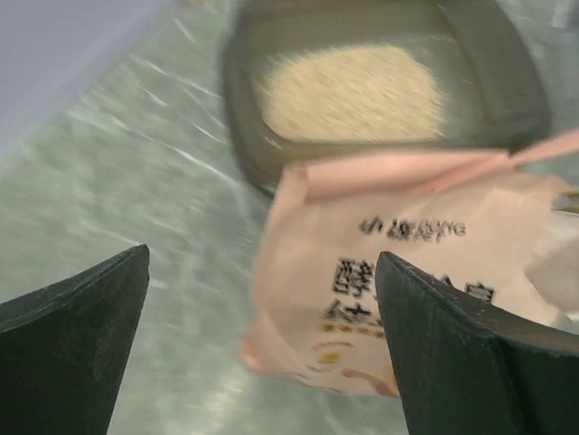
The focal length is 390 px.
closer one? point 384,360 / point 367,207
point 367,207

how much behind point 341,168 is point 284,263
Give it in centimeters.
approx. 3.0 centimeters

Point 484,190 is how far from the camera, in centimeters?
approx. 22.0 centimeters

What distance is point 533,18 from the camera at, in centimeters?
approx. 57.2 centimeters

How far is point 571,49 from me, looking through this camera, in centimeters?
approx. 54.9 centimeters

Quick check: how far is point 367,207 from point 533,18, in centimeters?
approx. 55.8 centimeters

